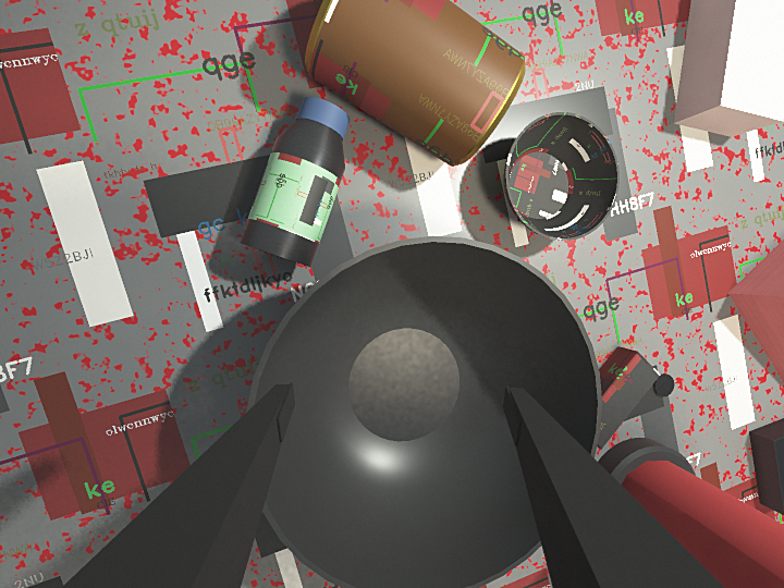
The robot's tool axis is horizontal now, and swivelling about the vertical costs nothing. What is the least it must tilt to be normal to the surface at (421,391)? 90 degrees.
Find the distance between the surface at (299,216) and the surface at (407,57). 10 cm.
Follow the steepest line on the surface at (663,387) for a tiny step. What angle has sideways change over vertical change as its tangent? 90 degrees.
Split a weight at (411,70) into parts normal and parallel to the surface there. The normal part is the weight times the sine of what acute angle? 57 degrees.
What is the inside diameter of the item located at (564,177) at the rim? 8 cm.
